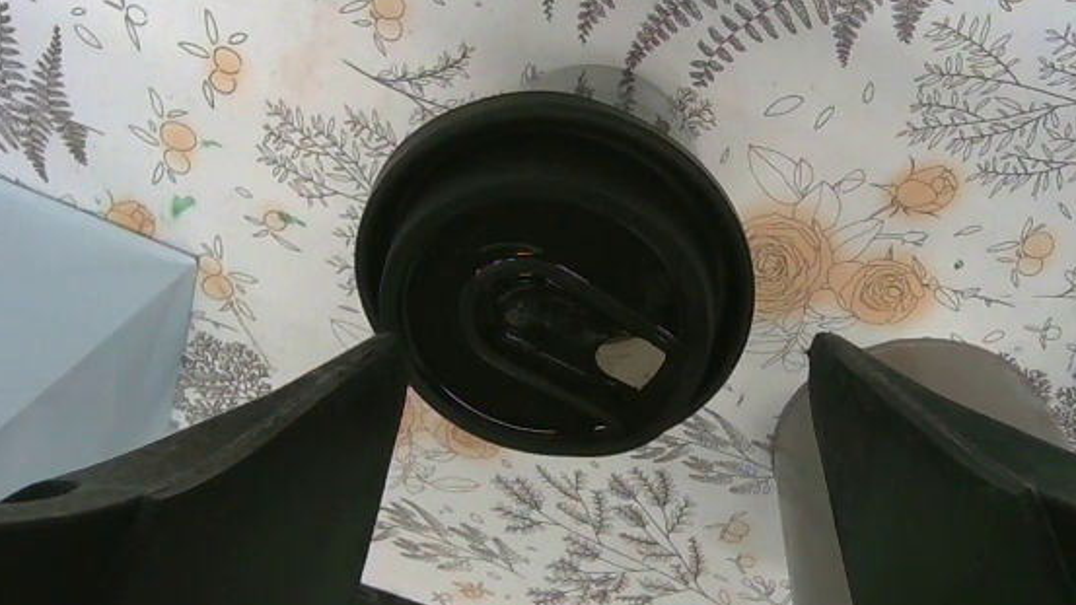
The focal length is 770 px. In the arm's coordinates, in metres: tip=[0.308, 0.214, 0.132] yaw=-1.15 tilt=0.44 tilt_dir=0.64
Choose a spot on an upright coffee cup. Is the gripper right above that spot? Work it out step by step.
Upright coffee cup: at (553, 275)
Spot straight below the gripper: (610, 322)
Offset right in the picture ≈ -0.012 m
Offset up in the picture ≈ 0.011 m
Picture right, in the arm's axes = (cos(yaw), sin(yaw)) = (cos(-1.15), sin(-1.15)) = (0.408, -0.913)
Picture up, in the arm's axes = (-sin(yaw), cos(yaw)) = (0.913, 0.408)
Move = offset right × picture right + offset up × picture up = -0.012 × (0.408, -0.913) + 0.011 × (0.913, 0.408) = (0.005, 0.015) m
Target = tip + move = (0.308, 0.214) + (0.005, 0.015) = (0.313, 0.229) m
Length of the move = √(0.005² + 0.015²) = 0.016 m
Lined up (within 0.02 m)? 0.016 < 0.02, so yes
